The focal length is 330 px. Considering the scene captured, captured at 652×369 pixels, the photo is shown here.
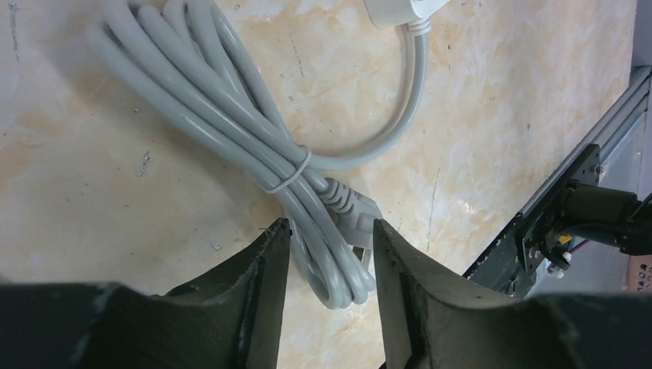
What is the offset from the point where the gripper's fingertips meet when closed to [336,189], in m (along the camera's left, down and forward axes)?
(-0.003, -0.017, 0.022)

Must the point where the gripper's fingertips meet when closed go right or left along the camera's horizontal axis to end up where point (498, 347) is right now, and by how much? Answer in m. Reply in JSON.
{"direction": "right", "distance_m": 0.023}

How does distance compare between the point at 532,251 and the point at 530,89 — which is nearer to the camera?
the point at 530,89

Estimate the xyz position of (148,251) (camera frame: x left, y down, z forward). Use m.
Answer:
(0.081, 0.030, 0.146)

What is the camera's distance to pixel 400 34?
0.204 metres

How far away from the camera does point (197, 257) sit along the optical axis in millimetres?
160

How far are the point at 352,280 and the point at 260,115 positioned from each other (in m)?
0.094

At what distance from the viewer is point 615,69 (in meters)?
0.436

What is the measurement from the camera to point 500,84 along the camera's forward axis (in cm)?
28.2

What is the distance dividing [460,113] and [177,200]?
21.2 centimetres

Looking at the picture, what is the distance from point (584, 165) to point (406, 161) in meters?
0.322

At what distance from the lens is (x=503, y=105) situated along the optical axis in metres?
0.293

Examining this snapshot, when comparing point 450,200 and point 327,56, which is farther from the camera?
point 450,200

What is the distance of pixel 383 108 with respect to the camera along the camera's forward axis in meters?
0.209

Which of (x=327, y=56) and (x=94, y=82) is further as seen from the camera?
(x=327, y=56)

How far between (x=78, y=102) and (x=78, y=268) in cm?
6.6

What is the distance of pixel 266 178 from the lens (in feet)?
0.453

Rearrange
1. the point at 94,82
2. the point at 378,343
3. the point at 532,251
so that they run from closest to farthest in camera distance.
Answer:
1. the point at 94,82
2. the point at 378,343
3. the point at 532,251

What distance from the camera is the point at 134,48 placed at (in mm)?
102

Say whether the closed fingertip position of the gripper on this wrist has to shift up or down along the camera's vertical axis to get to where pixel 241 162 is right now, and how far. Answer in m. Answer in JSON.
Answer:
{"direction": "up", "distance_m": 0.028}

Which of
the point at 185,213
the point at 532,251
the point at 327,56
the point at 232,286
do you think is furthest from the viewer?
the point at 532,251

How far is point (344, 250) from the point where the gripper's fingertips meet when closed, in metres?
0.022

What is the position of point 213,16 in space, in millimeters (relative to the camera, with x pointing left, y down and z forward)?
(43, -62, 121)

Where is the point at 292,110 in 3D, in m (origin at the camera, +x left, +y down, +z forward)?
(0.020, -0.039, 0.173)

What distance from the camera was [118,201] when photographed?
13.5 centimetres
